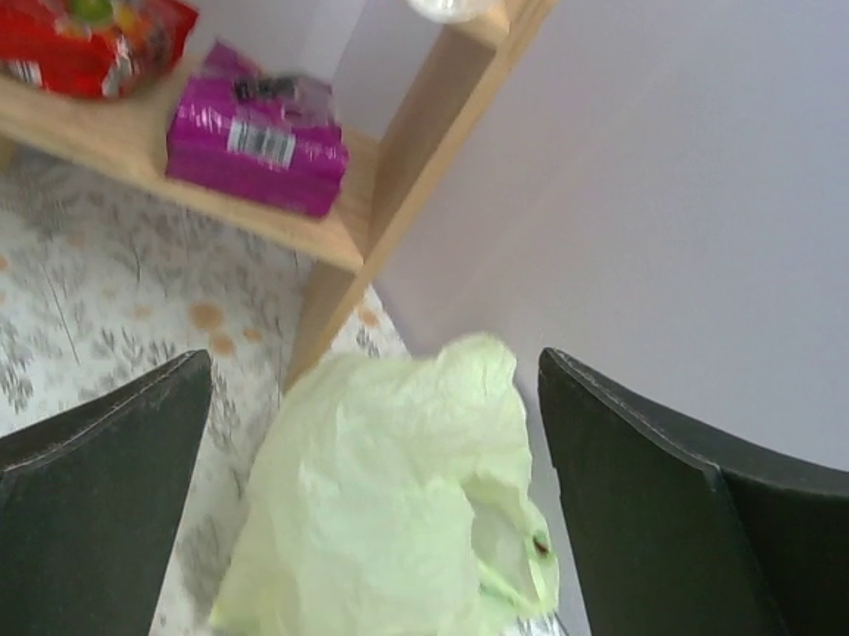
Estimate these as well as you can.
To set a cup at the far right of the pair in the image, next to which object should it go, the glossy red snack packet at [46, 9] or the purple snack packet at [255, 136]?

The purple snack packet.

If the robot's rightward approach in the camera view was meant to end in line with the glossy red snack packet at [46, 9], which error did it make, overshot or stopped short?

Overshot.

Tapping the purple snack packet at [255, 136] on its right edge sends it which way, away from the centre or toward the centre of the image?

Away from the centre.

